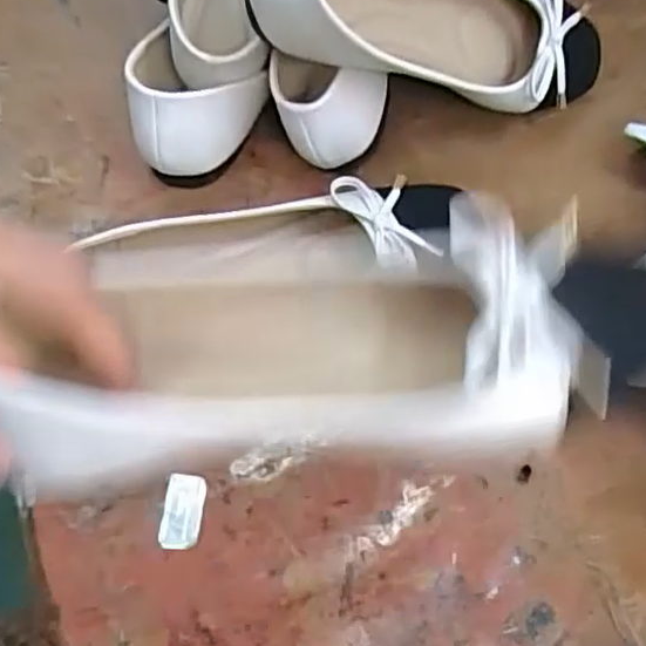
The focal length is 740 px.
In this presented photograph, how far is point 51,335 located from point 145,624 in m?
0.18

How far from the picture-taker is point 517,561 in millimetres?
355

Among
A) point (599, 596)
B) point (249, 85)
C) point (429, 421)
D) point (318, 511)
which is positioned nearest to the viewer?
point (429, 421)

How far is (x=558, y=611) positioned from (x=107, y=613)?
219 mm

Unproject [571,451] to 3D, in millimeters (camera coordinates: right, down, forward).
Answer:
(134, 70, 386)

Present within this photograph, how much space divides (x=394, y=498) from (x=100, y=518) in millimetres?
152

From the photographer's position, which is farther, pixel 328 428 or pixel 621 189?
pixel 621 189

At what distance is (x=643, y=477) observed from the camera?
37.5 cm

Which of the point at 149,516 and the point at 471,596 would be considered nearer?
the point at 471,596

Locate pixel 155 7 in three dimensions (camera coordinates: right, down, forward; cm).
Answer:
(-12.5, -23.7, 58.7)

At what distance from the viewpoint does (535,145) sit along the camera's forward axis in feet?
1.69

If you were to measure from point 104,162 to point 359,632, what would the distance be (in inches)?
14.31

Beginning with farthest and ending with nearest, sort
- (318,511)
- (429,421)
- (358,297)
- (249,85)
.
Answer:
(249,85) → (318,511) → (358,297) → (429,421)

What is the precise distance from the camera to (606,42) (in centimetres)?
53.7

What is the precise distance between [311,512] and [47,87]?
0.38 m

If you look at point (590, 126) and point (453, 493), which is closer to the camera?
point (453, 493)

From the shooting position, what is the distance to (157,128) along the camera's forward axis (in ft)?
1.59

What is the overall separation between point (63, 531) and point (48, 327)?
0.17 metres

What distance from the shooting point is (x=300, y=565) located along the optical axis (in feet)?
1.20

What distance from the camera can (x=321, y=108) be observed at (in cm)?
45.1

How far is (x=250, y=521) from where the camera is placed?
38.0cm

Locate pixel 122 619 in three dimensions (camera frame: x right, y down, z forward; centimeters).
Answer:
(-9.7, 14.4, 35.8)

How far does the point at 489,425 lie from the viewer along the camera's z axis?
0.741 ft
